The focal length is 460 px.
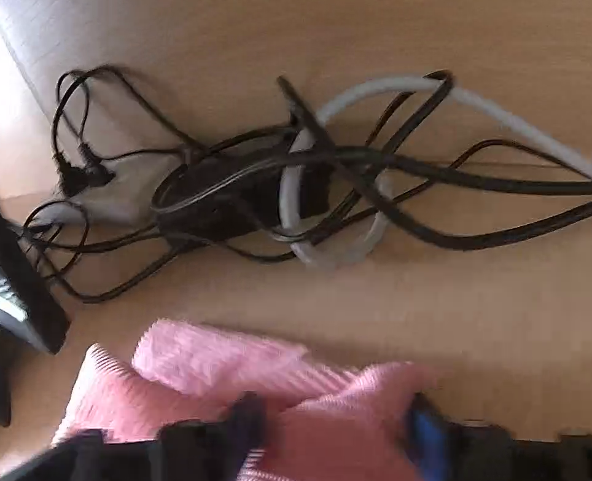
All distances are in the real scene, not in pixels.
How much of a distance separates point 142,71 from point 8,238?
0.23m

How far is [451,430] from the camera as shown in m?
0.09

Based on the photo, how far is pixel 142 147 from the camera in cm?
36.5

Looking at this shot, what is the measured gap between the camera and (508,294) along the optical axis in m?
0.18

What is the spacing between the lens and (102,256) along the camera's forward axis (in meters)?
0.33

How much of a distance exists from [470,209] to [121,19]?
25.8 centimetres

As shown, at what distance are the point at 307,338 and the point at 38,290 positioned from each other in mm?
121

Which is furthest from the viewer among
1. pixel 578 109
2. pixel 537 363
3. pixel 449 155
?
pixel 449 155

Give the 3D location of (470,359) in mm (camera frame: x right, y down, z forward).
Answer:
(68, 46, 165)

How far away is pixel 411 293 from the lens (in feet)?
0.66

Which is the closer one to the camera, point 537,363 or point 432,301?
point 537,363

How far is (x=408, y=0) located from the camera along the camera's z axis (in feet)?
0.64

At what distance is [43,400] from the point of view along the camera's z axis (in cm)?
24.4

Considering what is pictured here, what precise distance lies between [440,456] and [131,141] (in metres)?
0.35

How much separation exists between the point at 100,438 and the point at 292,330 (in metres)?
0.14

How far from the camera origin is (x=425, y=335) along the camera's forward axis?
0.18 metres

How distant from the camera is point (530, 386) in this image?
14.6 cm

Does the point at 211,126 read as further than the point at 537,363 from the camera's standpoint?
Yes

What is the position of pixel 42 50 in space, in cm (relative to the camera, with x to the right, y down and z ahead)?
(-22.1, -16.9, 32.8)

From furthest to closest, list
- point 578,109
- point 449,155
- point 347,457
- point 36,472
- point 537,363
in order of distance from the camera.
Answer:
point 449,155 → point 578,109 → point 537,363 → point 347,457 → point 36,472

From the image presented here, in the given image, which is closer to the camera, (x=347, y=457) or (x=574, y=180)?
(x=347, y=457)

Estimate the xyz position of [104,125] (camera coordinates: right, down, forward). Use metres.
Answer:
(-0.165, -0.102, 0.362)

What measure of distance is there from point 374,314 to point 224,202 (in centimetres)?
11.5
